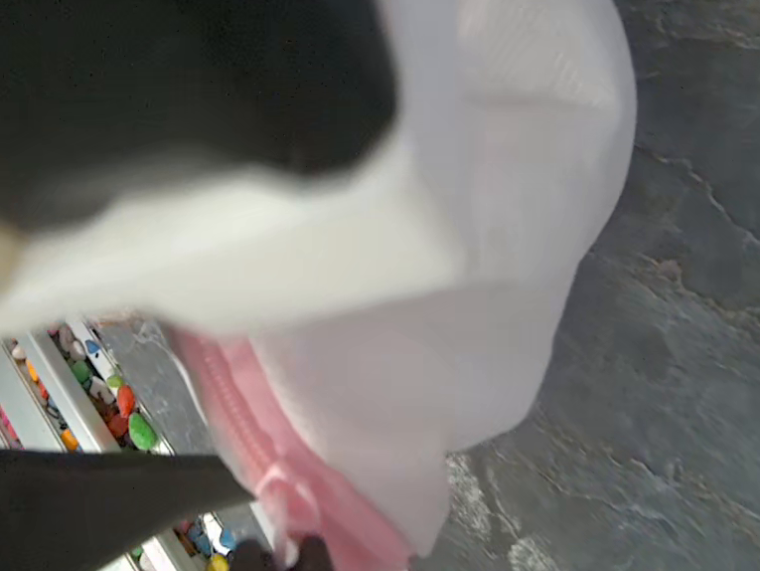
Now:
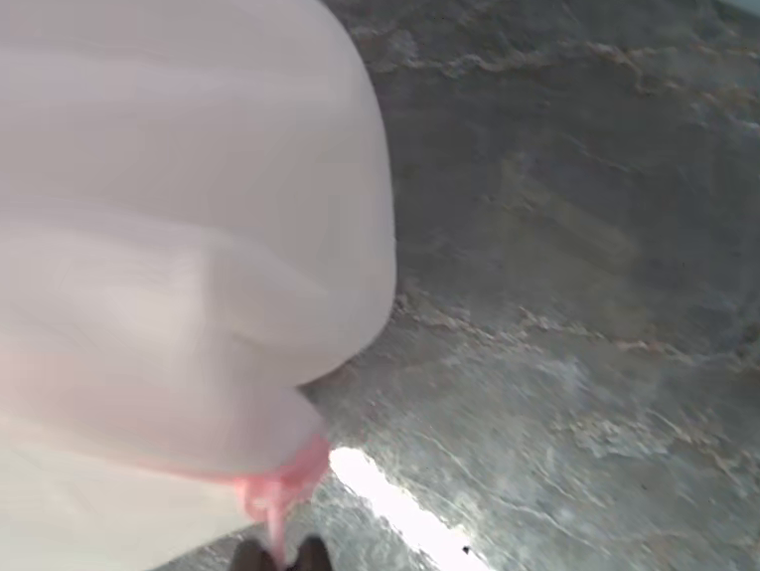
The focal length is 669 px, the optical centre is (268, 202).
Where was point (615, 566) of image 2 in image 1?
out of view
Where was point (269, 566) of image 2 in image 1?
on the gripper
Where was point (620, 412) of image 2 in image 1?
out of view
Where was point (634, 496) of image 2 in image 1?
out of view
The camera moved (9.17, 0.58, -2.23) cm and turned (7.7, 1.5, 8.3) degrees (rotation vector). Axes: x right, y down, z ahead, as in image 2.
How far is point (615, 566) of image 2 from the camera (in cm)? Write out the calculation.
Match in image 1: out of view, so can't triangulate
Depth ≈ 16.6 cm
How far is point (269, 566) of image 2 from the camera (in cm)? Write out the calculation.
Match in image 1: it moves with the camera, so can't triangulate
Depth ≈ 9.0 cm
